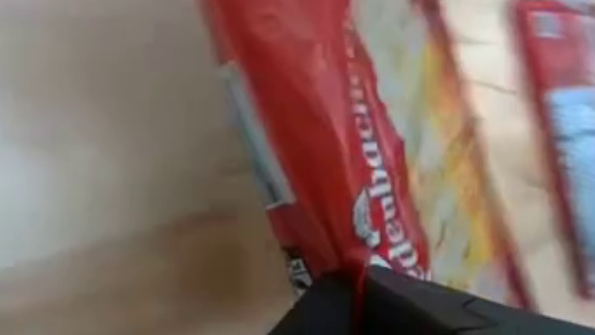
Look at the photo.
Looking at the spot at (566, 54) and the spot at (400, 185), what sits nearer the lens is the spot at (400, 185).
Measured in 3D, the distance from the spot at (376, 23) to the spot at (140, 227) is 7.4cm.
Given the spot at (376, 23) and the spot at (515, 232), the farther one from the lens is the spot at (515, 232).
The spot at (227, 318) has a depth from the camera of 14.9cm.
Between the spot at (341, 96) and the spot at (140, 227), the one that lies farther from the camera is the spot at (140, 227).
